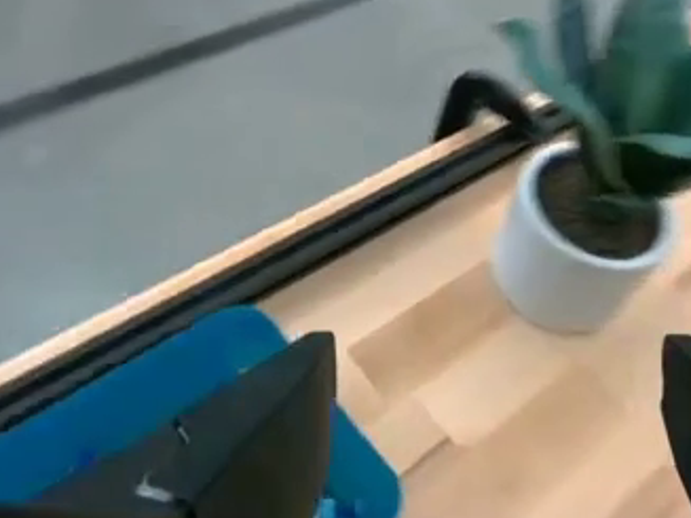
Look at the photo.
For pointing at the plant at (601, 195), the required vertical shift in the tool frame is down.
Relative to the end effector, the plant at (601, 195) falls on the right.
